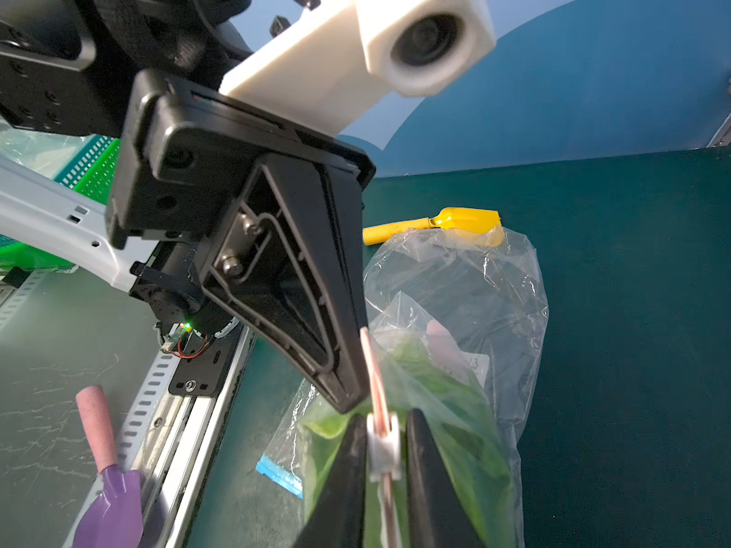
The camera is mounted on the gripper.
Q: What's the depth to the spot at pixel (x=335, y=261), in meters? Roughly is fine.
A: It's about 0.10 meters away.
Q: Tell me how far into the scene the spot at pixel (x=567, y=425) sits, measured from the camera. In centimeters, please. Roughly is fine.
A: I'd say 30 centimeters.
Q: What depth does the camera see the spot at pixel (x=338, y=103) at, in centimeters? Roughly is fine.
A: Close to 11 centimeters.
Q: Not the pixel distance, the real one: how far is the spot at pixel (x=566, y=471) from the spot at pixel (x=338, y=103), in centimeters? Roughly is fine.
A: approx 35 centimeters
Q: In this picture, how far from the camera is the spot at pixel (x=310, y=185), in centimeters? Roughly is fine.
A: Estimated at 11 centimeters.
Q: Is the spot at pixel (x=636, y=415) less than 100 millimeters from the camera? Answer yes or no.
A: no
